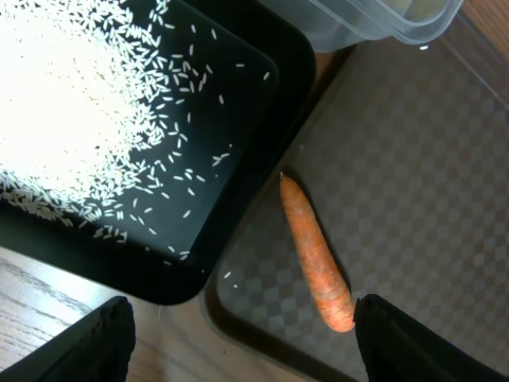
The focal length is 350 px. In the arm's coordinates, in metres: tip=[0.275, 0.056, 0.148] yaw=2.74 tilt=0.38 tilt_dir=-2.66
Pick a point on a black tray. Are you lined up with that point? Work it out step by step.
Black tray: at (132, 271)
Where the gripper would land: (186, 203)
Error right in the image ≈ -0.038 m
Error up in the image ≈ -0.042 m
Image right, in the arm's axes = (cos(yaw), sin(yaw)) = (cos(2.74), sin(2.74)) = (-0.920, 0.391)
Image up, in the arm's axes = (-sin(yaw), cos(yaw)) = (-0.391, -0.920)
Move = error right × image right + error up × image up = -0.038 × (-0.920, 0.391) + (-0.042) × (-0.391, -0.920) = (0.051, 0.024) m
Goal = tip + move = (0.275, 0.056) + (0.051, 0.024) = (0.326, 0.080) m
Distance to move = √(0.051² + 0.024²) = 0.056 m
Lined up (within 0.02 m)? 0.056 ≥ 0.02, so no
